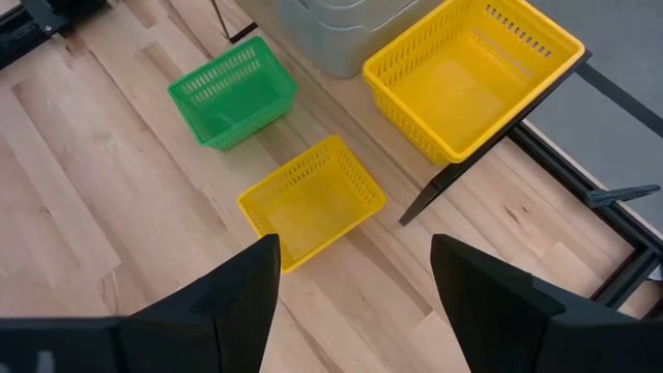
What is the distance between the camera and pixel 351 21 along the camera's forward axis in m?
0.272

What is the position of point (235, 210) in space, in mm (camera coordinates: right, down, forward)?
(-130, 30, 472)

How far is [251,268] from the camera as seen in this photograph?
0.077 m

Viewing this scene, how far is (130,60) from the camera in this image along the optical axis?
0.555 metres

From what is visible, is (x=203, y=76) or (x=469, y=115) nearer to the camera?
(x=469, y=115)

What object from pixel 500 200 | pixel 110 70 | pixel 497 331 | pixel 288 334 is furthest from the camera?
pixel 110 70

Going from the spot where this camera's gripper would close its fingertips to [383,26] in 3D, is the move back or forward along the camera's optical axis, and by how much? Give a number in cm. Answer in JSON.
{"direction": "forward", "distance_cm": 18.3}

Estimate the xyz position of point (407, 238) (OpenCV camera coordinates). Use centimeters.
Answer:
(10.6, 6.6, 45.1)

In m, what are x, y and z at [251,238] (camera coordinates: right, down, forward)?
(-0.105, 0.067, 0.459)

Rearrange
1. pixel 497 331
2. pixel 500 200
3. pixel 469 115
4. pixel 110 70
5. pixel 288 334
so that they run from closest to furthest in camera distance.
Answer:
pixel 497 331 < pixel 469 115 < pixel 288 334 < pixel 500 200 < pixel 110 70

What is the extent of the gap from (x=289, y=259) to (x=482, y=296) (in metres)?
0.370

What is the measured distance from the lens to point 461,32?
35.6 centimetres

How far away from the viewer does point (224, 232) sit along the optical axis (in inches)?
18.24

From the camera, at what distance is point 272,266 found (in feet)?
0.300

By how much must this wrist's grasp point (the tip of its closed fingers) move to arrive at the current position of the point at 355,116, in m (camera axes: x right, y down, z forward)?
(0.017, -0.092, 0.230)

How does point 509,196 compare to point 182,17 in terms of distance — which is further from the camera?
point 182,17

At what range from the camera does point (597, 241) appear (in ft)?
1.441

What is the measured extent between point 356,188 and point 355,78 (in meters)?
0.162

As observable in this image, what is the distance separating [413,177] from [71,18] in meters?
0.632

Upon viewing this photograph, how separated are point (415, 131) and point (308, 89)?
0.277m

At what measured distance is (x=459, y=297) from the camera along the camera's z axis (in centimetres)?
8.8

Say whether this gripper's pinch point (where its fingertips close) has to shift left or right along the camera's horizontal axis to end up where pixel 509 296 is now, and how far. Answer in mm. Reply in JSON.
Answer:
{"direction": "right", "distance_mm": 27}

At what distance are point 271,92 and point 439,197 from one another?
0.970 ft

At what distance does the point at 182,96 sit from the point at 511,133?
1.565 feet

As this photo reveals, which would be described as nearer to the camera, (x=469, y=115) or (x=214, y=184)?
(x=469, y=115)

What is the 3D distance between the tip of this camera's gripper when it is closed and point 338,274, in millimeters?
344

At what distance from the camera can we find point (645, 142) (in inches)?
46.11
